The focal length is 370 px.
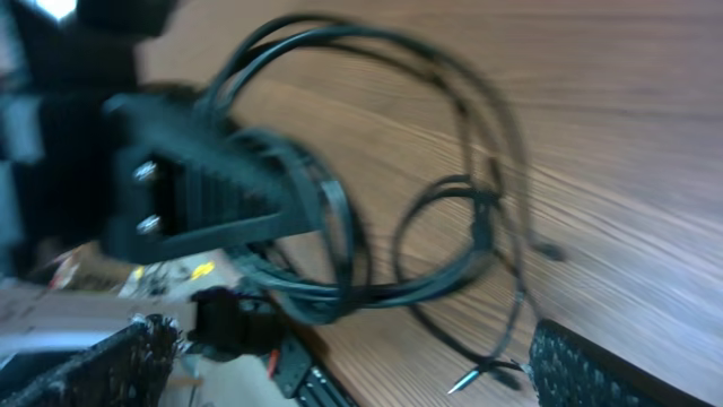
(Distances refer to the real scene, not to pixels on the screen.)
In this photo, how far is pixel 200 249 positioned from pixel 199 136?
0.142ft

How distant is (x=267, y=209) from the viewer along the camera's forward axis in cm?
13.5

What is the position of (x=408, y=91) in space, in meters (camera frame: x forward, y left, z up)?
(0.615, -0.084, 0.185)

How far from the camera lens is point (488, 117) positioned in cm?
50.1

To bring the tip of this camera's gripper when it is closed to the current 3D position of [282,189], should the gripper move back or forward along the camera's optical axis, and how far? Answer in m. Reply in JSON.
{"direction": "forward", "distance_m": 0.036}

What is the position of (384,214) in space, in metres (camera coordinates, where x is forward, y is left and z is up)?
(0.549, -0.039, -0.019)

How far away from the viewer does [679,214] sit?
1.104 feet

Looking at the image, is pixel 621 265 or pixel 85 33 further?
pixel 621 265

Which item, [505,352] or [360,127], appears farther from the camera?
[360,127]

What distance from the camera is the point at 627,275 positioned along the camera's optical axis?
34.3cm

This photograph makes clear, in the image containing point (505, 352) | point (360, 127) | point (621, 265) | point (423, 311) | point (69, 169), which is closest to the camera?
point (69, 169)

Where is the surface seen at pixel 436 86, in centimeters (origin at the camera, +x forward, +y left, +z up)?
(58.0, -12.4, 18.2)

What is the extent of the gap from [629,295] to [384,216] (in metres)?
0.306

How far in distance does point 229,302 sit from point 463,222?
0.320m

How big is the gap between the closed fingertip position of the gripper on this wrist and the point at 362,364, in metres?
0.425

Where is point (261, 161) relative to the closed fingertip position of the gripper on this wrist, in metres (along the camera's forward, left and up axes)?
(0.036, 0.034, 0.049)

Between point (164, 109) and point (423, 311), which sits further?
point (423, 311)

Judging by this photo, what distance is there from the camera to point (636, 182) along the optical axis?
1.201ft

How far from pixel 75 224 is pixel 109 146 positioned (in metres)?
0.031

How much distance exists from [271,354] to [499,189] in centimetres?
39.8

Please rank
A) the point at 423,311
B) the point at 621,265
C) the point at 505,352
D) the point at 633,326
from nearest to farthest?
1. the point at 633,326
2. the point at 621,265
3. the point at 505,352
4. the point at 423,311

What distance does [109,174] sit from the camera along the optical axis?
128mm

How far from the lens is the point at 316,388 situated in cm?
48.4

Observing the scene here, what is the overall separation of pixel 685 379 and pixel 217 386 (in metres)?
2.052

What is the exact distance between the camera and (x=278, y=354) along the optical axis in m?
0.538

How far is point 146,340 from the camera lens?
0.080 metres

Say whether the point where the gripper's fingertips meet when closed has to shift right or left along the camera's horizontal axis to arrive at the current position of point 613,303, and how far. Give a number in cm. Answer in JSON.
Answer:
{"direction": "right", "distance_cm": 24.1}
